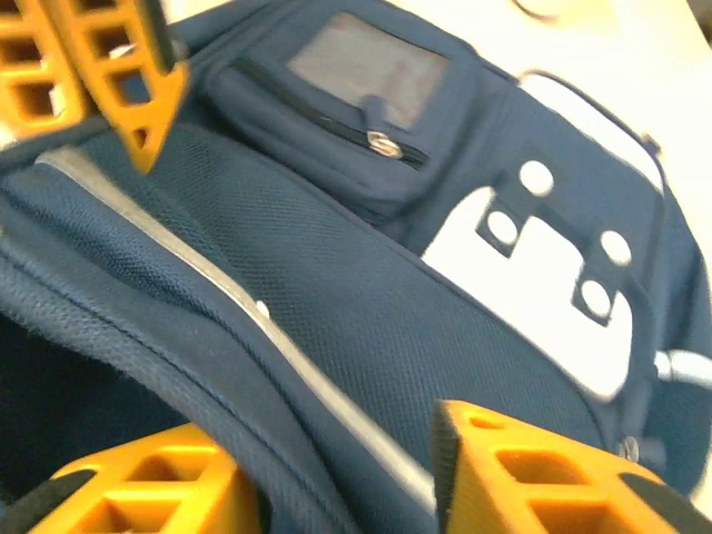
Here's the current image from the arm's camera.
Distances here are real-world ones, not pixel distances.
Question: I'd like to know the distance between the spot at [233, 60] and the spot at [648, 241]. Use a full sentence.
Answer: The direct distance between the spot at [233, 60] and the spot at [648, 241] works out to 9.6 in.

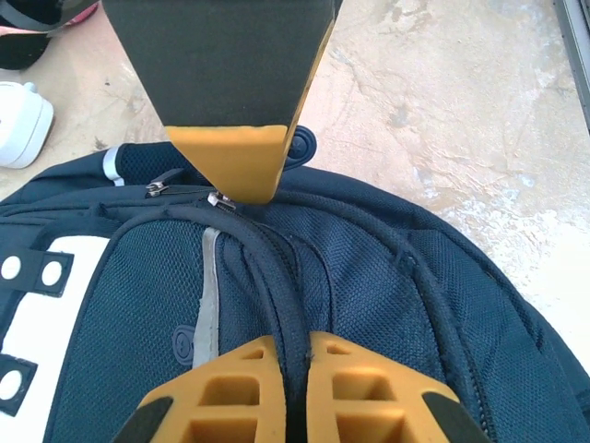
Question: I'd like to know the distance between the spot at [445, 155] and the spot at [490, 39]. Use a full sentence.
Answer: The direct distance between the spot at [445, 155] and the spot at [490, 39] works out to 4.6 in.

